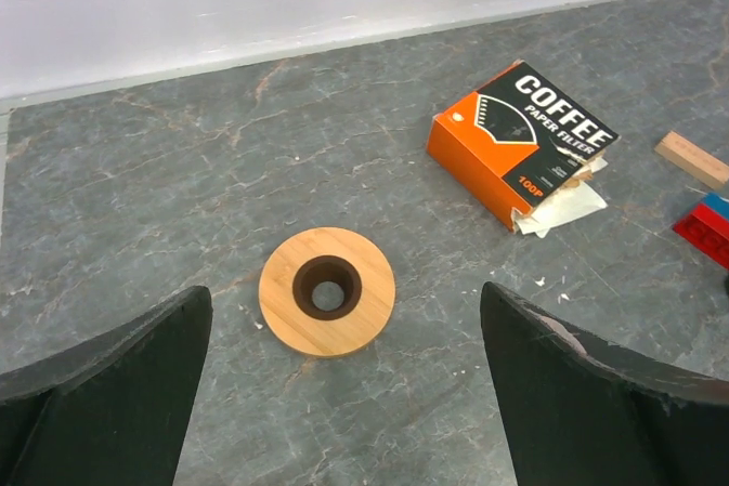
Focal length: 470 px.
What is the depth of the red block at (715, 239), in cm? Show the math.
Real span ~ 3.6 cm
Edge pixels: (705, 254), (728, 222)
Apparent span = sqrt((728 - 705)**2 + (254 - 222)**2) = 39 px
Distance from the camera = focal length * real span / apparent span = 470 * 3.6 / 39 = 43.4 cm
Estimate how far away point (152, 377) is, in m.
0.10
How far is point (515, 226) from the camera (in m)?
0.46
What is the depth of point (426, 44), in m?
0.59
